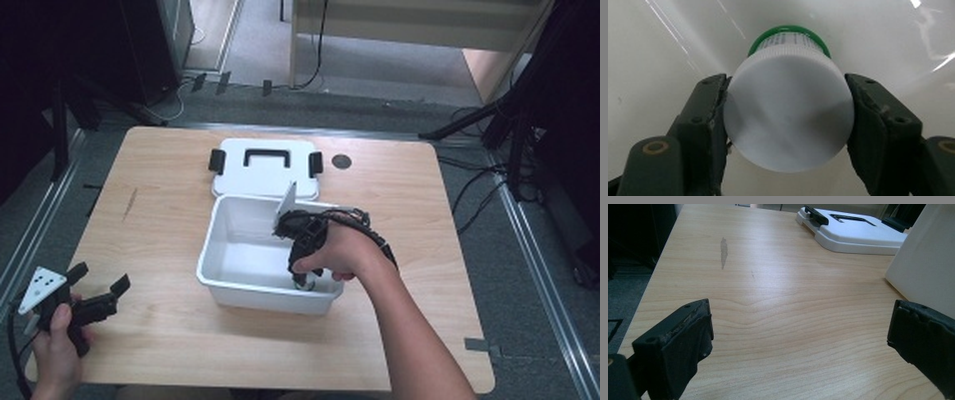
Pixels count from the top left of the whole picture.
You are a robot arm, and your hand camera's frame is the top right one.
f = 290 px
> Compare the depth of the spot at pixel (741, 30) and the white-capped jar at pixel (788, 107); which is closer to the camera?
white-capped jar at pixel (788, 107)
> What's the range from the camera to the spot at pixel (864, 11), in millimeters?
144
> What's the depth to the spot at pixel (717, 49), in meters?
0.158
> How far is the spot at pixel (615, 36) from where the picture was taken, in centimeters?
12.6
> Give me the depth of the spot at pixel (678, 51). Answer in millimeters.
157
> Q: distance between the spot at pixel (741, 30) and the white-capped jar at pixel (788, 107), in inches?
3.3
